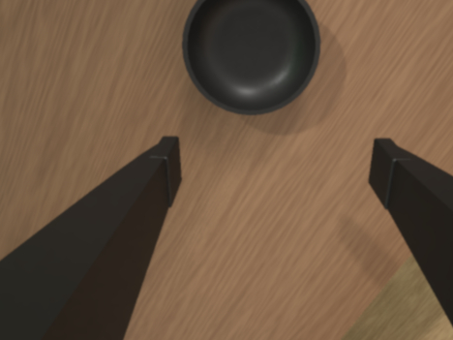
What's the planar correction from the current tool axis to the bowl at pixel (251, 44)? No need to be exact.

left: 1 centimetre, up: 3 centimetres

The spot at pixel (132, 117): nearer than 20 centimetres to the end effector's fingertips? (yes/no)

yes

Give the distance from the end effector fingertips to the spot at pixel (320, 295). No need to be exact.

approximately 20 centimetres

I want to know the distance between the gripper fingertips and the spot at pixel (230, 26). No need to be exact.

approximately 11 centimetres

